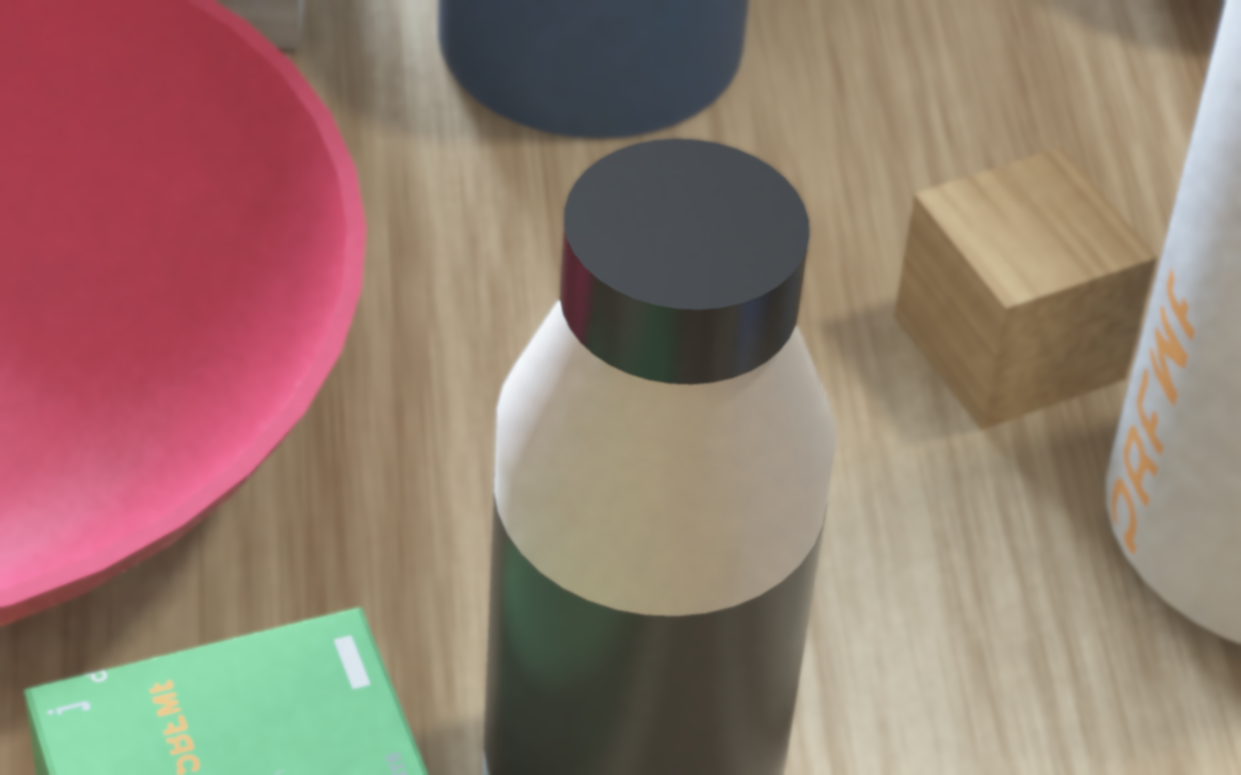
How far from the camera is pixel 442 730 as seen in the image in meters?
0.475

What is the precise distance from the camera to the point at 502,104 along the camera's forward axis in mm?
567

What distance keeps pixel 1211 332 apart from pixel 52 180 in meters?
0.204

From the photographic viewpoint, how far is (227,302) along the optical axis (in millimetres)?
517

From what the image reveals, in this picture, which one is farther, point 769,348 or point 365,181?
point 365,181

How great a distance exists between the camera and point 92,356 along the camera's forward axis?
1.702ft

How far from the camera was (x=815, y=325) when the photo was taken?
0.539m

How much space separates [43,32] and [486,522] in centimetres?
12.1

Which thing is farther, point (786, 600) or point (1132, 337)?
point (1132, 337)

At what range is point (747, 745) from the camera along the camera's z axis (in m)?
0.429

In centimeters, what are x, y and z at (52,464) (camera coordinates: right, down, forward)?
(-9.1, 1.2, 50.2)

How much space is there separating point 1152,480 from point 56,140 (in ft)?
0.646

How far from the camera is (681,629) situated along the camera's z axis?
1.322ft

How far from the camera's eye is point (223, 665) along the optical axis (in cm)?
44.1

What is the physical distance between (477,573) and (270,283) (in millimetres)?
60

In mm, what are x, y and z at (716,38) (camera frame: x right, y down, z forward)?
(17, -63, 563)

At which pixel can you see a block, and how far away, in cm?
(1023, 287), 50.6 cm

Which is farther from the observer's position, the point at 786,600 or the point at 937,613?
the point at 937,613
